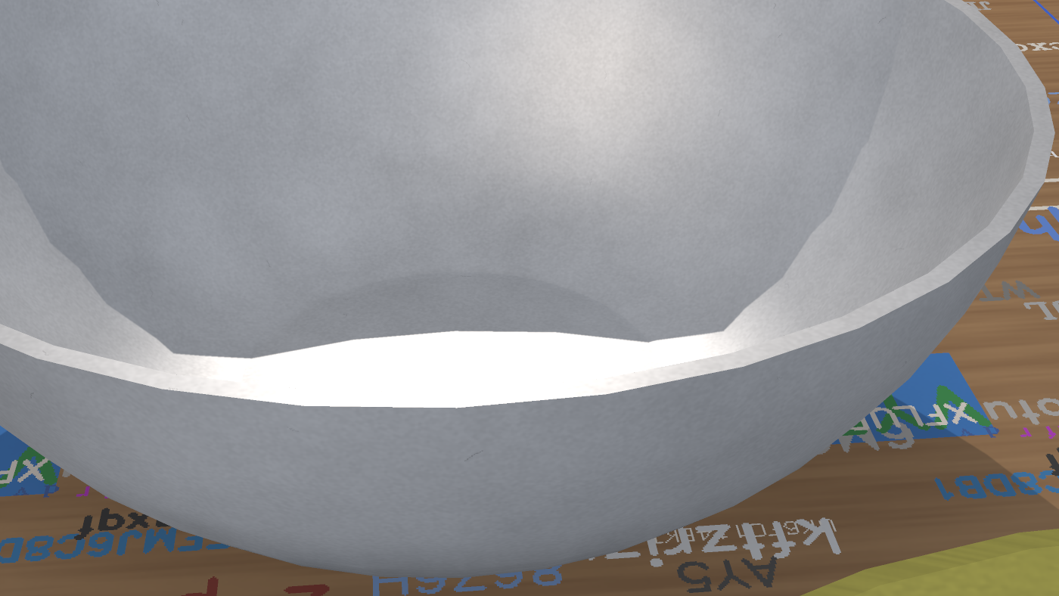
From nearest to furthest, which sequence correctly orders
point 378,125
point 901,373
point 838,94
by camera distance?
point 901,373 < point 838,94 < point 378,125

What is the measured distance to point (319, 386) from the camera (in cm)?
28.1

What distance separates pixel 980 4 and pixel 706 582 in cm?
27.6

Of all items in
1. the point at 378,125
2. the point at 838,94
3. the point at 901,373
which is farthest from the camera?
the point at 378,125

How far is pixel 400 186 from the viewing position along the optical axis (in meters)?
0.33

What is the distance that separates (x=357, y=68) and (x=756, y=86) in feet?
0.29

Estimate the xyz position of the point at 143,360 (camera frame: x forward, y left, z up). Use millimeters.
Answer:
(277, 71, -11)

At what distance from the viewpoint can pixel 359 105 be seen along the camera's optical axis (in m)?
0.33

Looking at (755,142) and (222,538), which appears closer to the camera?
(222,538)

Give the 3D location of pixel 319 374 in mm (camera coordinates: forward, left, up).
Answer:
(284, 40, -14)

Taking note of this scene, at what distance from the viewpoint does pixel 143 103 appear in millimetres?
307

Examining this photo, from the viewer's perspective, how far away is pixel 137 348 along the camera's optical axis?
10.95 inches

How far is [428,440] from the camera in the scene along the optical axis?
17.1 cm

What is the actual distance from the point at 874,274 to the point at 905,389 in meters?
0.03

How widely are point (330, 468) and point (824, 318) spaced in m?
0.12

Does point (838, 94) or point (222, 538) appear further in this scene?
point (838, 94)

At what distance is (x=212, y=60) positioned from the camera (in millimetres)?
318

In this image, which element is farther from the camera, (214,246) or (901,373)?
(214,246)

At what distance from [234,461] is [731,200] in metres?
0.15

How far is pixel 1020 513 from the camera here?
10.09 inches

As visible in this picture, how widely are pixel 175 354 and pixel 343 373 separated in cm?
3.2

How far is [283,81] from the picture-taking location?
1.066ft

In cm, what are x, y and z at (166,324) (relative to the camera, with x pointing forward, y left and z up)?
(28.8, 6.9, -0.5)
